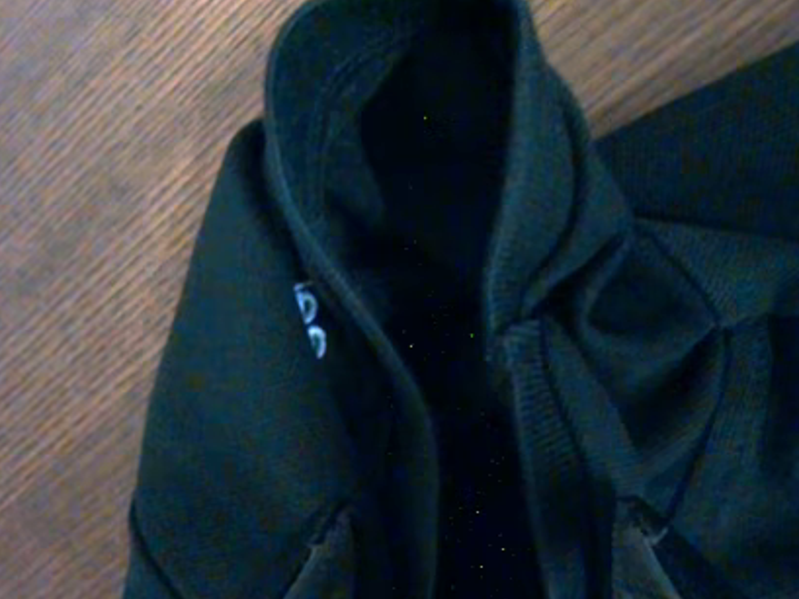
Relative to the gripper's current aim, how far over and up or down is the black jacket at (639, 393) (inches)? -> 1.1 right; 0.4 up
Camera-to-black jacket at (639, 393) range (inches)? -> 4.4
